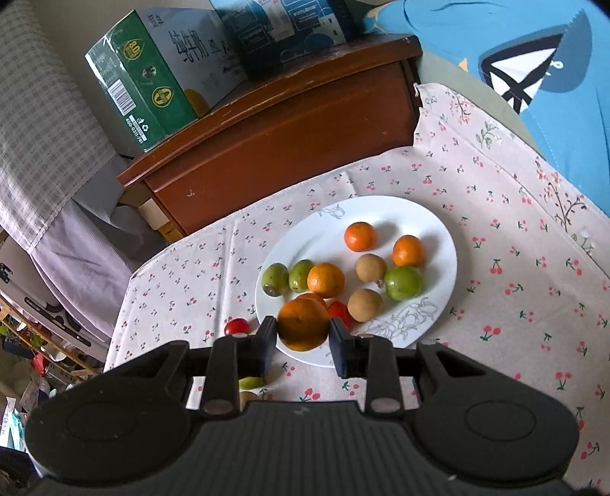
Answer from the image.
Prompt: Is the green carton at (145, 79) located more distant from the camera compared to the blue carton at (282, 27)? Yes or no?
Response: no

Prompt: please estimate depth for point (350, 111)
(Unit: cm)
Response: approximately 35 centimeters

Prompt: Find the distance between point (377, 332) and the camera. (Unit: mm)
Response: approximately 218 millimeters

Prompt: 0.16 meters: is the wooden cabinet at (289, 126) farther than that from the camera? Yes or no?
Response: yes

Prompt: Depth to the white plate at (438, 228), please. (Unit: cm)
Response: approximately 25 centimeters

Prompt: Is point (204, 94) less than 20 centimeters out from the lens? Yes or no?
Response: no

